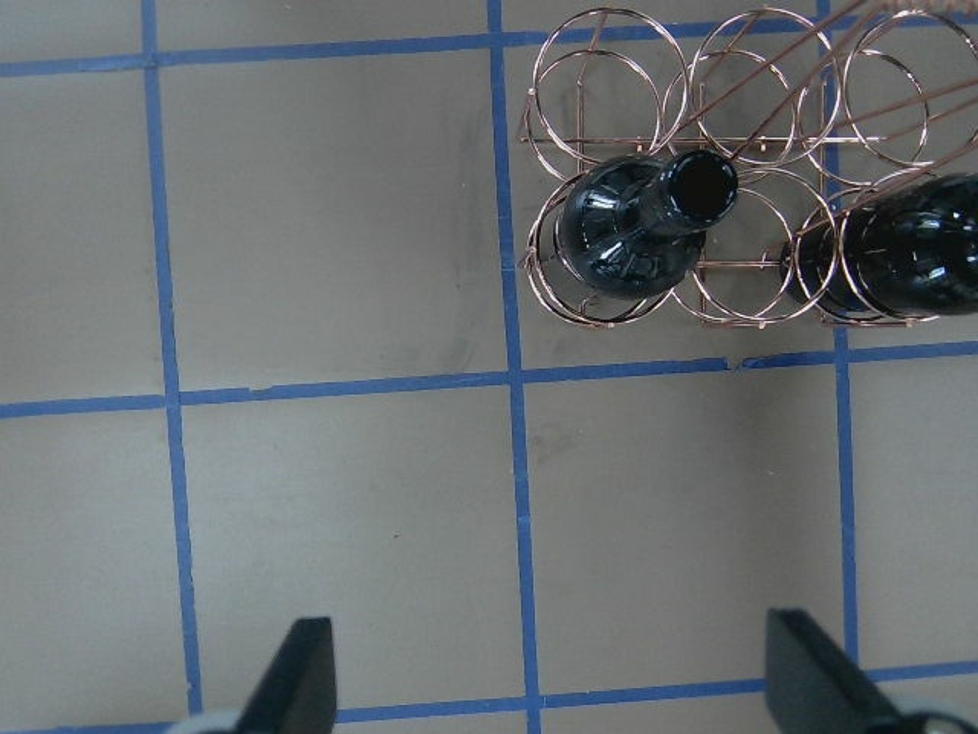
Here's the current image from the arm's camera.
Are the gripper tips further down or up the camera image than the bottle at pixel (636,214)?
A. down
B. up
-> A. down
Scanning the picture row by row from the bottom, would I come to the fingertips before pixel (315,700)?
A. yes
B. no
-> B. no
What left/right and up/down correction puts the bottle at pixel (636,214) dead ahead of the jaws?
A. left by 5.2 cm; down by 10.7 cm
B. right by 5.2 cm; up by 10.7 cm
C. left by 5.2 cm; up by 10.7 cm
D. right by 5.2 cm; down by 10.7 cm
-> B. right by 5.2 cm; up by 10.7 cm
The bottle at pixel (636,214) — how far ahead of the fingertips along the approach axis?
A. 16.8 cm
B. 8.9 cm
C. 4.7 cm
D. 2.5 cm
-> A. 16.8 cm
